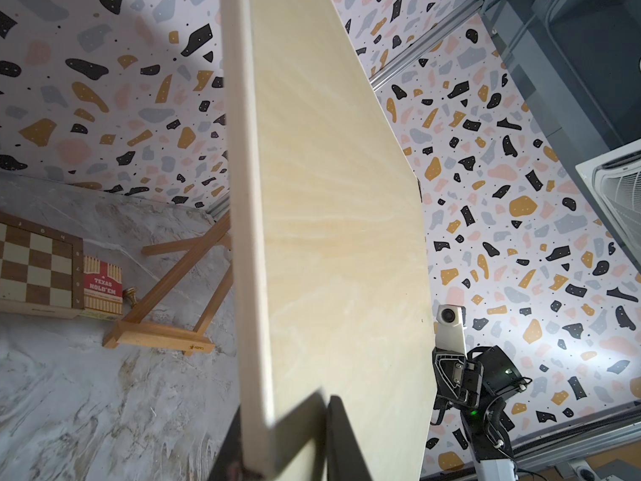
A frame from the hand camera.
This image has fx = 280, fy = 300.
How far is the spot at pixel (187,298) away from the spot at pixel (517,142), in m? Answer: I'd say 0.923 m.
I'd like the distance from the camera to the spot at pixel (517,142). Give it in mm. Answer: The camera is 829 mm from the spot at pixel (517,142).
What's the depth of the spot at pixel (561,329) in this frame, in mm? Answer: That's 803 mm.
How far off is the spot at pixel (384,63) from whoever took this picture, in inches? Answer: I'd say 32.3 in.
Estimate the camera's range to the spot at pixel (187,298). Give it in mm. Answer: It's 603 mm away.
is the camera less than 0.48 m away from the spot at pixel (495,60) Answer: No.
